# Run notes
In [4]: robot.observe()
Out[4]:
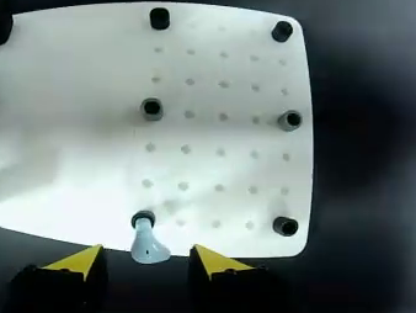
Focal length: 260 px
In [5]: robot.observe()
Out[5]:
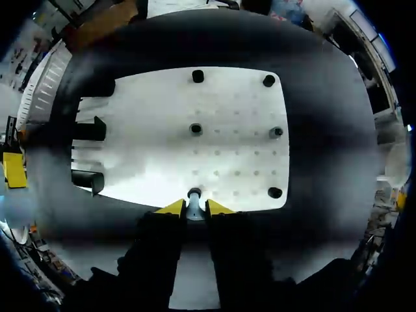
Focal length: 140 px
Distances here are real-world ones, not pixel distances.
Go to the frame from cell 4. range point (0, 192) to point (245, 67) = 7.0 inches
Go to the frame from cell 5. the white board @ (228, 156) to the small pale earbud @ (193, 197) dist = 2.0 inches
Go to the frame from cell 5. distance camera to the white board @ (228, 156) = 5.2 inches
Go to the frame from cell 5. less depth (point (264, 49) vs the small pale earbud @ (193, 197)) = The small pale earbud @ (193, 197)
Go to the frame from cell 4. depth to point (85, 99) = 5.5 inches
